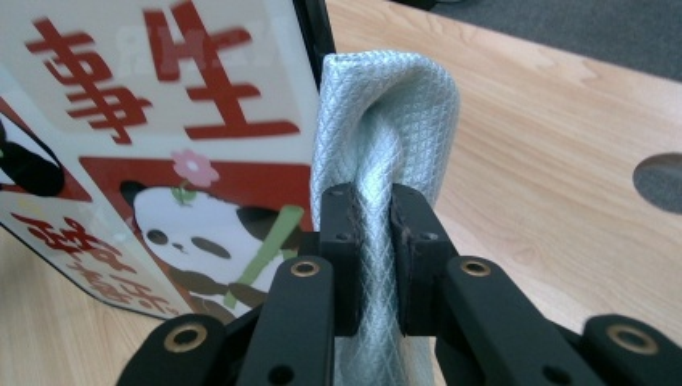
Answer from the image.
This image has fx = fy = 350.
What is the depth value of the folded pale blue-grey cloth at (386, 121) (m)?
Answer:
Looking through the camera, the folded pale blue-grey cloth at (386, 121) is about 0.10 meters away.
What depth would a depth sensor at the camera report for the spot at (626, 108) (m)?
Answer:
The camera sees the spot at (626, 108) at a depth of 0.27 meters.
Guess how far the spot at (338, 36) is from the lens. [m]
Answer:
Seen from the camera, the spot at (338, 36) lies at a depth of 0.44 meters.
